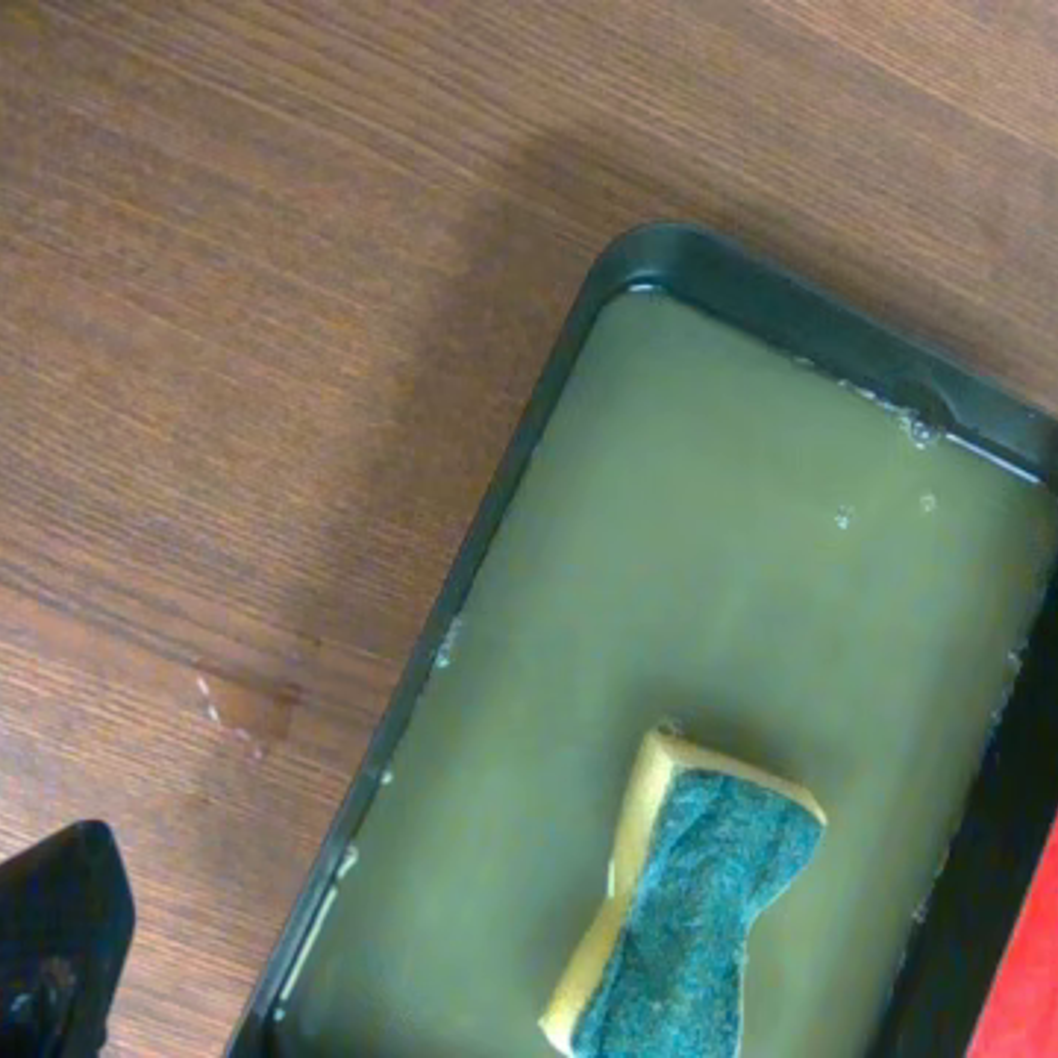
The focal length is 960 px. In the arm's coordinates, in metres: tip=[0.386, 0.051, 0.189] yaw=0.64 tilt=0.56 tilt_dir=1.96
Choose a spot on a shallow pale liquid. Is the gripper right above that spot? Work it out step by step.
Shallow pale liquid: pixel (762, 574)
Going straight down, the gripper lands at: (502, 694)
Error right in the picture ≈ 0.082 m
Error up in the picture ≈ 0.038 m
Picture right, in the arm's axes = (cos(yaw), sin(yaw)) = (cos(0.64), sin(0.64)) = (0.802, 0.597)
Picture up, in the arm's axes = (-sin(yaw), cos(yaw)) = (-0.597, 0.802)
Move = error right × picture right + error up × picture up = 0.082 × (0.802, 0.597) + 0.038 × (-0.597, 0.802) = (0.043, 0.079) m
Target = tip + move = (0.386, 0.051) + (0.043, 0.079) = (0.429, 0.130) m
Length of the move = √(0.043² + 0.079²) = 0.090 m
Lined up (within 0.02 m)? 0.090 ≥ 0.02, so no
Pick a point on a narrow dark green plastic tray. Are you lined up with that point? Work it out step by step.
Narrow dark green plastic tray: pixel (677, 260)
Going straight down, the gripper lands at: (502, 694)
Error right in the picture ≈ 0.048 m
Error up in the picture ≈ 0.129 m
Picture right, in the arm's axes = (cos(yaw), sin(yaw)) = (cos(0.64), sin(0.64)) = (0.802, 0.597)
Picture up, in the arm's axes = (-sin(yaw), cos(yaw)) = (-0.597, 0.802)
Move = error right × picture right + error up × picture up = 0.048 × (0.802, 0.597) + 0.129 × (-0.597, 0.802) = (-0.039, 0.132) m
Target = tip + move = (0.386, 0.051) + (-0.039, 0.132) = (0.347, 0.183) m
Length of the move = √((-0.039)² + 0.132²) = 0.138 m
Lined up (within 0.02 m)? 0.138 ≥ 0.02, so no
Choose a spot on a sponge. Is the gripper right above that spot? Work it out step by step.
Sponge: pixel (724, 824)
Going straight down, the gripper lands at: (502, 694)
Error right in the picture ≈ 0.062 m
Error up in the picture ≈ -0.034 m
Picture right, in the arm's axes = (cos(yaw), sin(yaw)) = (cos(0.64), sin(0.64)) = (0.802, 0.597)
Picture up, in the arm's axes = (-sin(yaw), cos(yaw)) = (-0.597, 0.802)
Move = error right × picture right + error up × picture up = 0.062 × (0.802, 0.597) + (-0.034) × (-0.597, 0.802) = (0.070, 0.010) m
Target = tip + move = (0.386, 0.051) + (0.070, 0.010) = (0.456, 0.061) m
Length of the move = √(0.070² + 0.010²) = 0.071 m
Lined up (within 0.02 m)? 0.071 ≥ 0.02, so no
